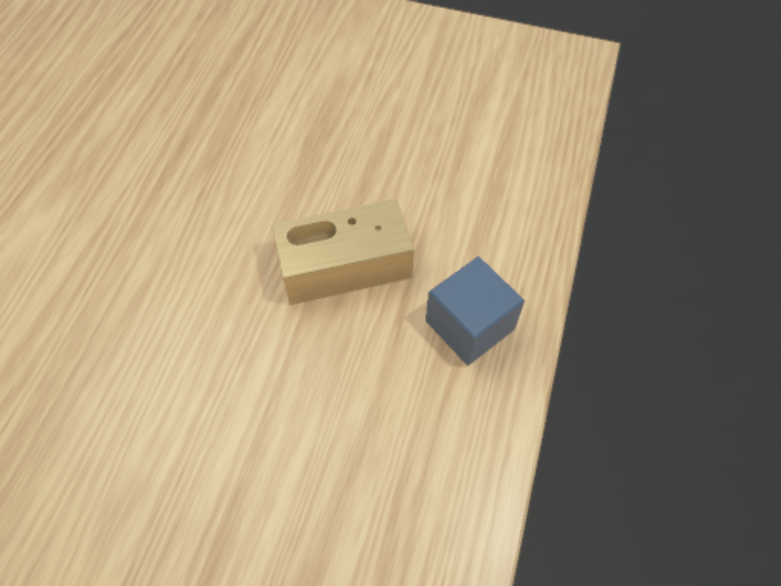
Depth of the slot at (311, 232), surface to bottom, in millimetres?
14
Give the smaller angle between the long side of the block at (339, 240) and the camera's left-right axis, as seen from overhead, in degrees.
14
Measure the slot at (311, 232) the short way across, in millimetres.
15
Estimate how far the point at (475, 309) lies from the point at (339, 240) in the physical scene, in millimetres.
100
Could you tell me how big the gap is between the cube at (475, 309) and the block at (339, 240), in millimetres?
31
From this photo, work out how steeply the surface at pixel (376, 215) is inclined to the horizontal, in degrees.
0
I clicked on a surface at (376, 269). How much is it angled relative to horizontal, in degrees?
90
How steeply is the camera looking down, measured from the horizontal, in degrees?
60
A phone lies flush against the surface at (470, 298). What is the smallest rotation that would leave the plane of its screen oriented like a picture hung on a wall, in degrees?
90
